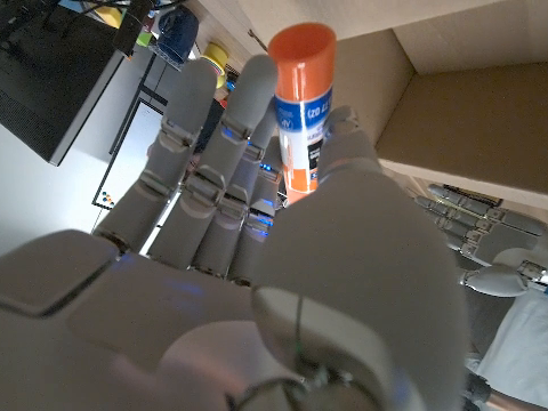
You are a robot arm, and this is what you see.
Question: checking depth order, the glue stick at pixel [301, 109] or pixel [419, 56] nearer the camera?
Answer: glue stick at pixel [301, 109]

